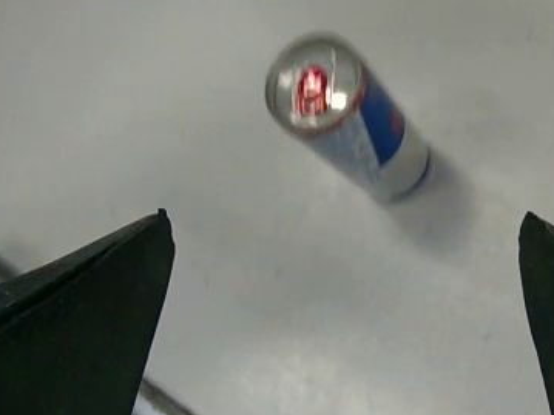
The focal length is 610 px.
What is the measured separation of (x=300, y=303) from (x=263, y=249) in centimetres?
5.1

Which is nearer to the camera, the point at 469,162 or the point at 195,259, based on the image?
the point at 469,162

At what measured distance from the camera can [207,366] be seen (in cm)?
44.3

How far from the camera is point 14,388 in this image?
0.09 metres

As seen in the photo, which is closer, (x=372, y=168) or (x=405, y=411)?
(x=372, y=168)

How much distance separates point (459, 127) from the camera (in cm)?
39.7

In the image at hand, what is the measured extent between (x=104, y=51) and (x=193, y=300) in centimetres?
27.7

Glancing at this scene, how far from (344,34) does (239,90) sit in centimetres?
9.8

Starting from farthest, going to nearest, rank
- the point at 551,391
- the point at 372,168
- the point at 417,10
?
the point at 417,10
the point at 372,168
the point at 551,391

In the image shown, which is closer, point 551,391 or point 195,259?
point 551,391

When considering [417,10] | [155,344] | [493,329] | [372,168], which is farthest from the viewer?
[155,344]

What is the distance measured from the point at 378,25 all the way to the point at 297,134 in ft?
0.65

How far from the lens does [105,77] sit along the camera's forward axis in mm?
587

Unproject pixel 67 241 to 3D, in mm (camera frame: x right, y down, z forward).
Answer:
(-175, 27, 547)

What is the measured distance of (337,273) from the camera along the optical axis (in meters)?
0.41

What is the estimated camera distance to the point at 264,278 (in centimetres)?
44.0

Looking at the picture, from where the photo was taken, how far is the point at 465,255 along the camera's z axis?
372 mm

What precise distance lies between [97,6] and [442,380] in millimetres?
492

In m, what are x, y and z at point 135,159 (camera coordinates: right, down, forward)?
(-0.119, -0.042, 0.536)

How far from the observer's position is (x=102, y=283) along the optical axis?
0.12 m

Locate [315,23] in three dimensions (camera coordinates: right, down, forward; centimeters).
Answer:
(3.1, -14.9, 48.3)

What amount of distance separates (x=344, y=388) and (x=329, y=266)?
3.12 inches

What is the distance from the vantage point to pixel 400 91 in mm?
428
